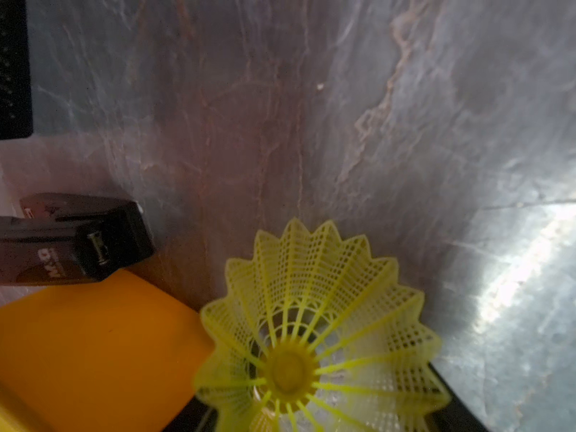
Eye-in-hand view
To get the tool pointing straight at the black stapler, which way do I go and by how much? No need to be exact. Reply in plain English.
The planar move that aligns the end effector with the black stapler is 0.10 metres left and 0.03 metres up.

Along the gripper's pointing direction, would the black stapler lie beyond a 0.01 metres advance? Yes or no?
yes

